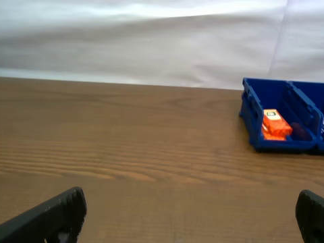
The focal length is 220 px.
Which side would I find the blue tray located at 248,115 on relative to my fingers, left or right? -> right
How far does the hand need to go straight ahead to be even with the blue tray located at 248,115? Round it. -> 33 cm
